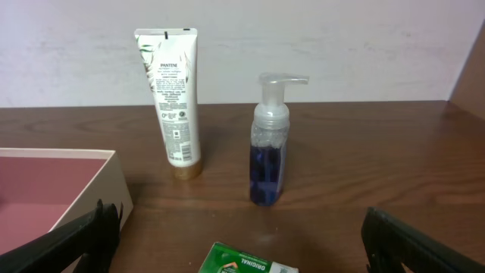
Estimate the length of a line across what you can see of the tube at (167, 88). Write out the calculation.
Real size ≈ 18.2 cm
Endpoints: (165, 29), (170, 163)
Size in the image = √((170 − 165)² + (163 − 29)²) = 134 px
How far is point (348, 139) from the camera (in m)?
0.470
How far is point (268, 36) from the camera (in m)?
0.535
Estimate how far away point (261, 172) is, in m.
0.300
